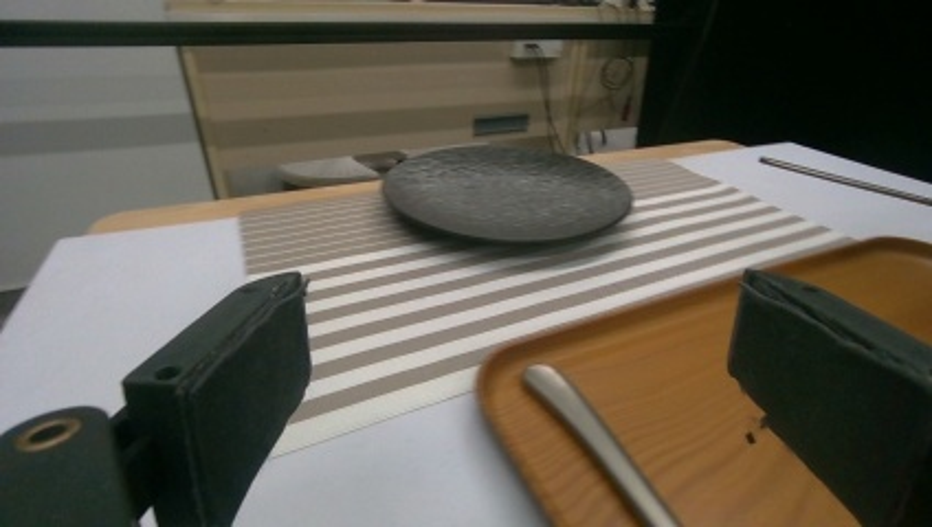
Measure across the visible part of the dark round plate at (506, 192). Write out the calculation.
Physical span: about 20.1 cm
Edges: (383, 195), (631, 195)
Apparent span = 631 - 383 = 248 px
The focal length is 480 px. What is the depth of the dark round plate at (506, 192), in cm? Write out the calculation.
Depth = focal length * physical span / apparent span = 480 * 20.1 / 248 = 38.9 cm
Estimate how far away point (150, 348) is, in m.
0.25
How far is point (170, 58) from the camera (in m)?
1.13
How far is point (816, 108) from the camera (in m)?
1.26
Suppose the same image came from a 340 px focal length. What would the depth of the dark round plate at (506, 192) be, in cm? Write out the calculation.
Depth = focal length * physical span / apparent span = 340 * 20.1 / 248 = 27.6 cm
